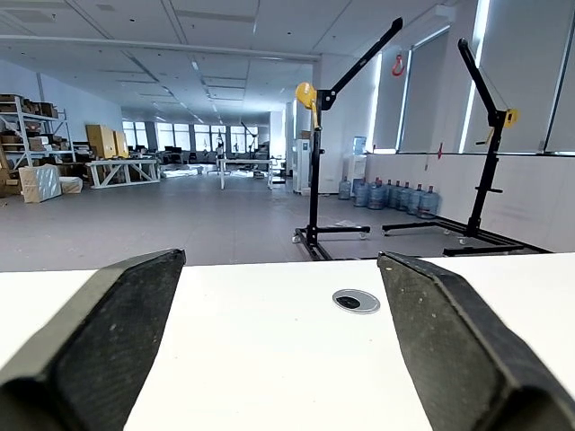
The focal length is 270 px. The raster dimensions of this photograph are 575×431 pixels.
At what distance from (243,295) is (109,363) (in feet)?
0.973

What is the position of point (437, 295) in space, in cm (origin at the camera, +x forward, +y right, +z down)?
(6.5, 3.6, 1.4)

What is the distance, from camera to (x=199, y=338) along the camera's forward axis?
0.274 m

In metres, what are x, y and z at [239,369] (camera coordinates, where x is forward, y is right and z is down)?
(0.236, -0.041, 0.116)

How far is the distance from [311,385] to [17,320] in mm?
322

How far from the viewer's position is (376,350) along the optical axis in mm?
263

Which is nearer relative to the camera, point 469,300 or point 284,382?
point 469,300

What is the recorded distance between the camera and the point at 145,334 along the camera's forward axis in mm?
73

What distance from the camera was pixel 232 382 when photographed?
224mm

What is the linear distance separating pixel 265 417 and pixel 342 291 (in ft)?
0.670

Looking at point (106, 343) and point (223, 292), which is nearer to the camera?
point (106, 343)

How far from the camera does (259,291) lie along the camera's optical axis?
1.196 ft

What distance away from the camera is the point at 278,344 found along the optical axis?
268 millimetres

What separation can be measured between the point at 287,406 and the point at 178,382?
91 mm

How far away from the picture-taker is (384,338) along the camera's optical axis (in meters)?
0.281

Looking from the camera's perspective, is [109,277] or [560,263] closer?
[109,277]

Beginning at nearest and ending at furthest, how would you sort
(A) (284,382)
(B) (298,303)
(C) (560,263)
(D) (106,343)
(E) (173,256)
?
(D) (106,343), (E) (173,256), (A) (284,382), (B) (298,303), (C) (560,263)

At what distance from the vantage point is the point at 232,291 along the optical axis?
0.363 m

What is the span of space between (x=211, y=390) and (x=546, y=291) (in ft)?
1.516

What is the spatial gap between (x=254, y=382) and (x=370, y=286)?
0.219 metres

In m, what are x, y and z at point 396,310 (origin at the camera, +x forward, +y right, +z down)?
(0.085, 0.034, 0.023)

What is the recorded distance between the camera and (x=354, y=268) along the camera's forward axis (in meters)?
0.440

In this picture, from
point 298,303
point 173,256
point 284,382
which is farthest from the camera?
point 298,303
